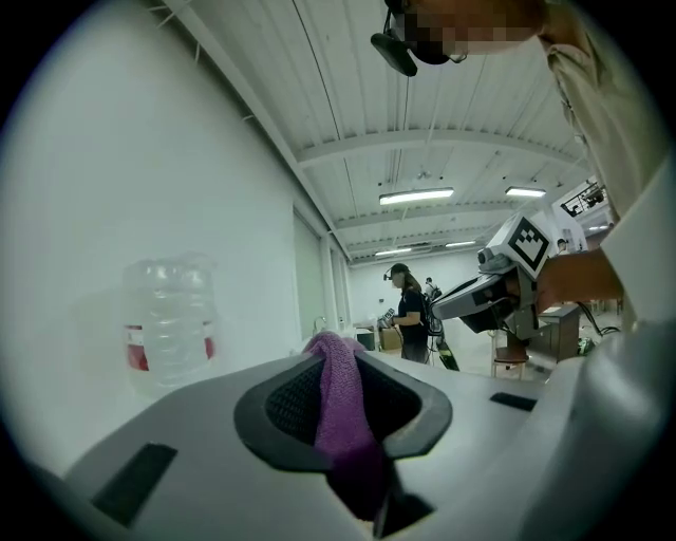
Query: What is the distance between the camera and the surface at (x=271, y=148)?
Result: It's about 5.0 feet away.
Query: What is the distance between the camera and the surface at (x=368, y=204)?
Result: It's about 9.9 feet away.
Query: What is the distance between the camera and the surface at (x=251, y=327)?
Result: It's about 3.2 feet away.
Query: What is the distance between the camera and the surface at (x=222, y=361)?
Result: It's about 2.2 feet away.
